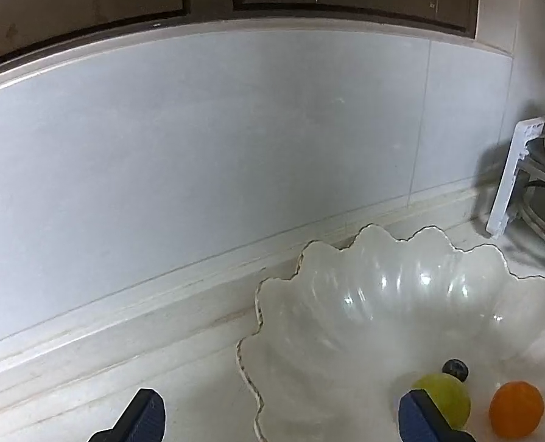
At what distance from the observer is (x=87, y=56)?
0.201 m

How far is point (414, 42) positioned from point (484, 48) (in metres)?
0.148

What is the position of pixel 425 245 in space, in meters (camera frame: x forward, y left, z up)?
(0.333, -0.144, -0.020)

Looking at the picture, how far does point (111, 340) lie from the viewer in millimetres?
286

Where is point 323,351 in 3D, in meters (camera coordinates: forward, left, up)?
(0.286, -0.041, -0.104)

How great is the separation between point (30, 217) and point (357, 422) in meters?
0.277

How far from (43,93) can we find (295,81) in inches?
7.17

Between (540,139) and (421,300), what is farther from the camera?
(540,139)

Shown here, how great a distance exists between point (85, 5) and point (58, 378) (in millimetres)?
312

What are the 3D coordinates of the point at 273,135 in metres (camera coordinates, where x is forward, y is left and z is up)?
(0.297, 0.000, 0.069)

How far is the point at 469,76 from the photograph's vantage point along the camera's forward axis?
1.234 feet

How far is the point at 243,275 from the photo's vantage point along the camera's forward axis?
0.334 m

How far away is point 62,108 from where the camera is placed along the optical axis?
0.206m

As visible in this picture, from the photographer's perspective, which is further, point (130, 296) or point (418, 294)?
point (418, 294)

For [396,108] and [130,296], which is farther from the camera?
[396,108]

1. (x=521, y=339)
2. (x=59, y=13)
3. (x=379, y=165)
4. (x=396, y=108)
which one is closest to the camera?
(x=59, y=13)

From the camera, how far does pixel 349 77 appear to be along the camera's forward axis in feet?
0.999

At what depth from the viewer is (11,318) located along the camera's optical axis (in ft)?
0.790

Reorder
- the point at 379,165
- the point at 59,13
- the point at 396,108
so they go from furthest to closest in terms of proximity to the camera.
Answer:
1. the point at 379,165
2. the point at 396,108
3. the point at 59,13

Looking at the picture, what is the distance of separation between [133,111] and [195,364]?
0.209m

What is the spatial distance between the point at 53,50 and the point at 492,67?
1.534 ft

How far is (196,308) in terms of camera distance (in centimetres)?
31.9

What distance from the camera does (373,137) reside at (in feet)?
1.151
